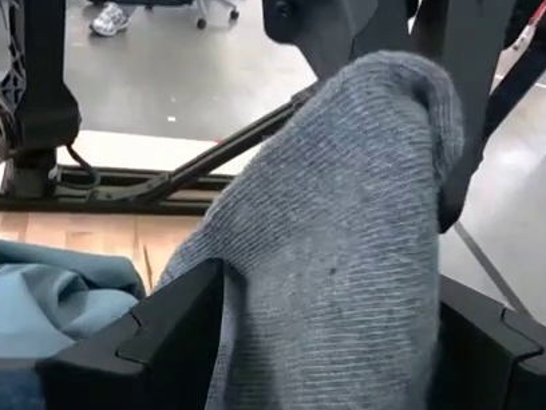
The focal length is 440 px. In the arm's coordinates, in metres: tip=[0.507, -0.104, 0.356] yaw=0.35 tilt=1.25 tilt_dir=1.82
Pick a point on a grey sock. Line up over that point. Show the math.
Grey sock: at (319, 223)
Spot straight below the gripper: (303, 273)
Offset right in the image ~ -0.008 m, ignoring height (the point only appears right of the landing spot because of the viewpoint)
Offset up in the image ~ -0.013 m, ignoring height (the point only appears above the landing spot because of the viewpoint)
Image right, in the arm's axes = (cos(yaw), sin(yaw)) = (cos(0.35), sin(0.35)) = (0.939, 0.343)
Image up, in the arm's axes = (-sin(yaw), cos(yaw)) = (-0.343, 0.939)
Move = offset right * image right + offset up * image up = -0.008 * (0.939, 0.343) + (-0.013) * (-0.343, 0.939) = (-0.003, -0.015) m
Target = tip + move = (0.507, -0.104) + (-0.003, -0.015) = (0.504, -0.119) m
Distance to move = sqrt((-0.003)**2 + (-0.015)**2) = 0.015 m
Lined up to begin with (within 0.02 m)? 0.015 < 0.02, so yes
